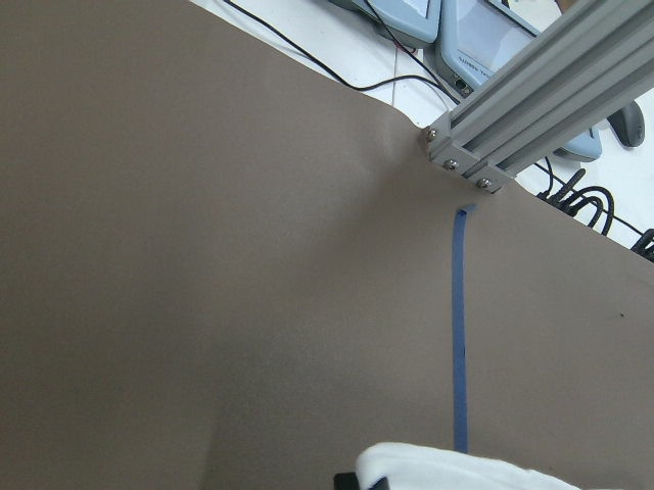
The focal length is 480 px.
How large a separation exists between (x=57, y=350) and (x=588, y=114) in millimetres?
308

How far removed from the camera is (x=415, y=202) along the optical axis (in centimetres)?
32.2

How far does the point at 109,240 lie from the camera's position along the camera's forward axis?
209 mm

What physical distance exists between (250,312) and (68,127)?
12.1 centimetres

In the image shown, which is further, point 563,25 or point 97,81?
point 563,25

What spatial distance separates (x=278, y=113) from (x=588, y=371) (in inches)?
11.20

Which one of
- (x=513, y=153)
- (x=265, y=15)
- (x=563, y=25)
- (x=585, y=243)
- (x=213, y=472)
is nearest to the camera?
(x=213, y=472)

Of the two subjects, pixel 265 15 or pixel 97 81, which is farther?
pixel 265 15

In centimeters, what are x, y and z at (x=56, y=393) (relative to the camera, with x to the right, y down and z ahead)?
(-10.1, 5.4, 17.6)

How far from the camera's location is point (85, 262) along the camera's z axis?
0.200 m

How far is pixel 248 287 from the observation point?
0.234 metres

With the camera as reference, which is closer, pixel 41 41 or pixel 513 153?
pixel 41 41

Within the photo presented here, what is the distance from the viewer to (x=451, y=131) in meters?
0.326

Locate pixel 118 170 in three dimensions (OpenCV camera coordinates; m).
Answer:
(-0.099, -0.036, 0.224)

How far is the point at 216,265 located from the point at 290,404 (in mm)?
74

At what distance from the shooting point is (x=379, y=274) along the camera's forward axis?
281 millimetres

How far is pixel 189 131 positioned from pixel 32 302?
116 mm

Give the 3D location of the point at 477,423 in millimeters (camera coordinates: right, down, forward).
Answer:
(86, 101, 273)

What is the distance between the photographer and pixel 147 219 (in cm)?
22.1

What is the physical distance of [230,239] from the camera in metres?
0.240

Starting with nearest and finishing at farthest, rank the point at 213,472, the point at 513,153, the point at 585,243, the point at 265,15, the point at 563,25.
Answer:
the point at 213,472 → the point at 563,25 → the point at 513,153 → the point at 585,243 → the point at 265,15

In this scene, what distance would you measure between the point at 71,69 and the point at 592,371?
1.261 ft

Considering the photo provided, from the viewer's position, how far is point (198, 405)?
0.656 feet
